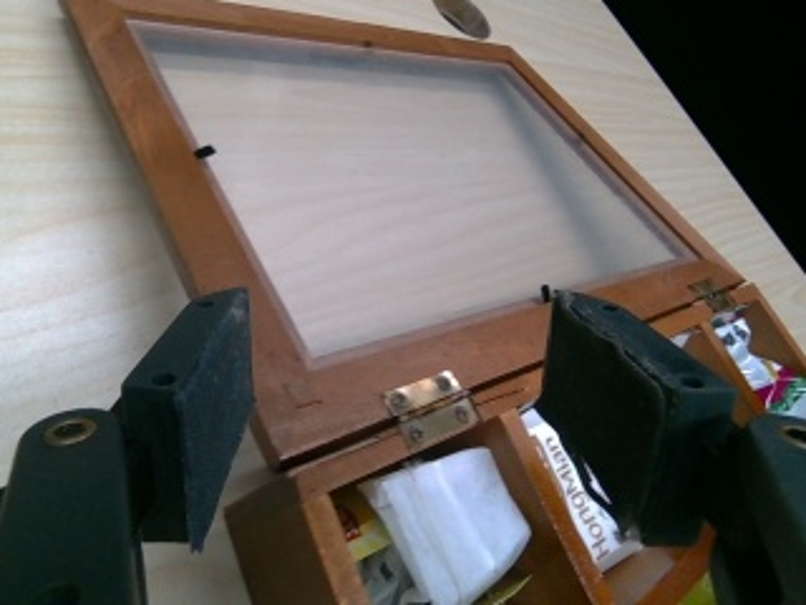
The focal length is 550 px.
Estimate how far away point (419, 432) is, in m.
0.133
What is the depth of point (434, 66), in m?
0.321
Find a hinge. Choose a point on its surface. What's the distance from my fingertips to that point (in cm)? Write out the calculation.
Where the fingertips would meet: pixel (401, 339), depth ≈ 11.4 cm
Hinge: pixel (431, 407), depth ≈ 13.8 cm
Forward = object depth − fingertip depth = 13.8 − 11.4 = 2.4 cm
Right of the fingertips ≈ 1.0 cm
Down from the fingertips ≈ 1.9 cm
Total distance = √(forward² + right² + down²) = √(2.4² + 1.0² + 1.9²) = 3.2 cm
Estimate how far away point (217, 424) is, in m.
0.081
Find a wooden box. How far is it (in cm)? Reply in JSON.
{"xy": [386, 182], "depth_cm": 25.0}
